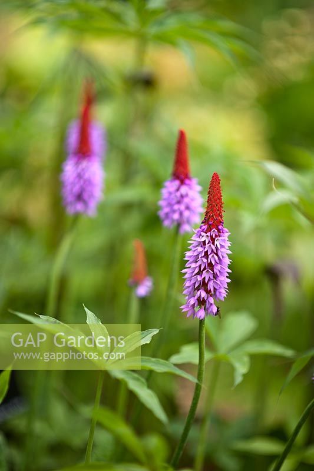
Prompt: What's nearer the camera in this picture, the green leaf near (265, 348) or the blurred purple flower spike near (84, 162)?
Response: green leaf

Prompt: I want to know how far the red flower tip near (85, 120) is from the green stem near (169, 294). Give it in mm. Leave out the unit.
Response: 155

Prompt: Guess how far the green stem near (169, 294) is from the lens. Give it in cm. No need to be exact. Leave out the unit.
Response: 59

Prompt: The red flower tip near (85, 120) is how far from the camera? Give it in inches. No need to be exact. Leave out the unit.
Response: 24

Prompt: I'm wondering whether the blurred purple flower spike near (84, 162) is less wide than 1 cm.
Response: No

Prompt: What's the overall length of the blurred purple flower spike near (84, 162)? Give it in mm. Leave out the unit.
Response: 111

